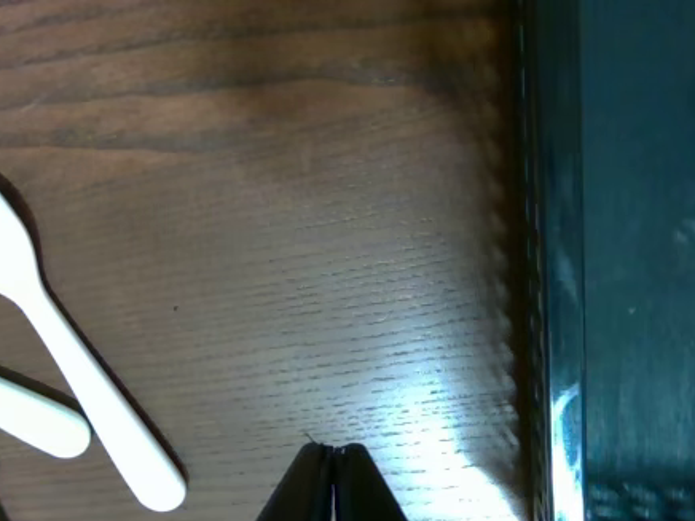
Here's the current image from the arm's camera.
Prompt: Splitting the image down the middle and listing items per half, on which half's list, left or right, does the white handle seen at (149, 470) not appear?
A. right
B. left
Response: A. right

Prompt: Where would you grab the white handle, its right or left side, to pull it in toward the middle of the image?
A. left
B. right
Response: B. right

